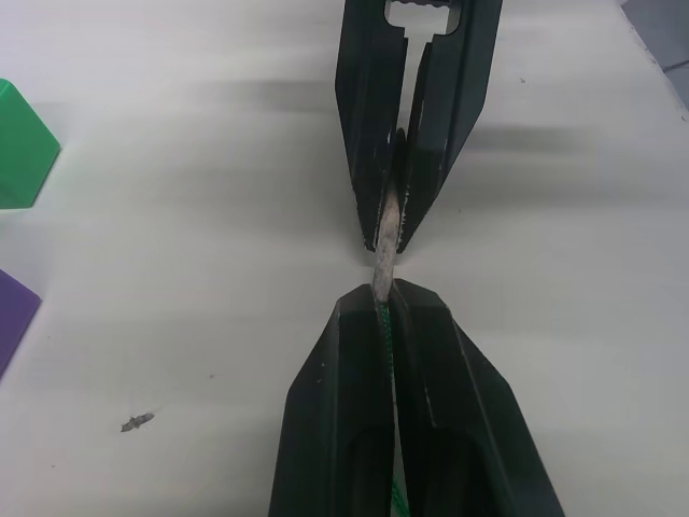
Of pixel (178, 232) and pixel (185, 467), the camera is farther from pixel (178, 232).
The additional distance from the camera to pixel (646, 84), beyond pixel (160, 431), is 6 cm.
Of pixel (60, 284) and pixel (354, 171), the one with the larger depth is pixel (60, 284).
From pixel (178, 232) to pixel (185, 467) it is 7 cm.
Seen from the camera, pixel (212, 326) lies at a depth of 11 cm.
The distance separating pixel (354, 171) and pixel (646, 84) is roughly 14 cm.
